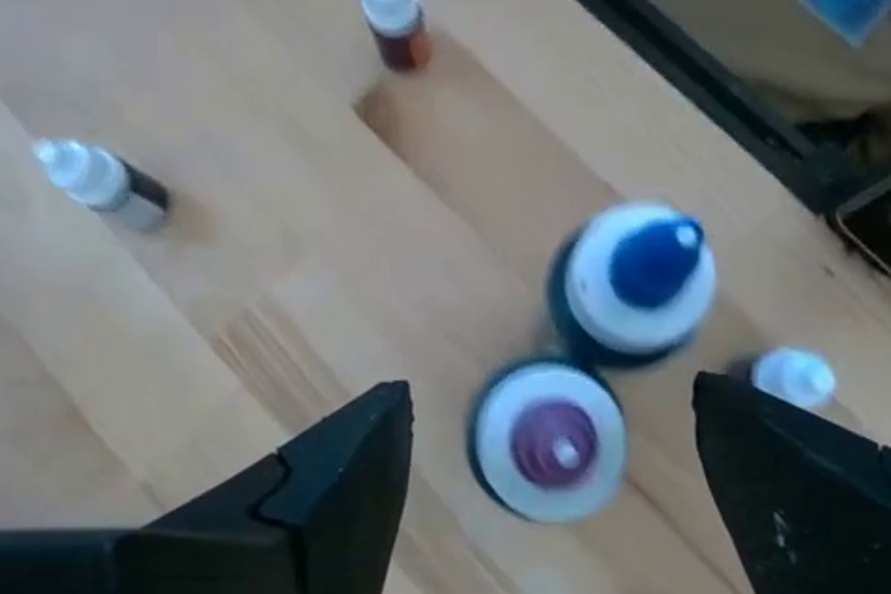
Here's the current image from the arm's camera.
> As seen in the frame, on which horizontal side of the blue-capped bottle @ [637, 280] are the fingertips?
Left
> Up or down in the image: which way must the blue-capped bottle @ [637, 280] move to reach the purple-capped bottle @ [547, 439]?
Down
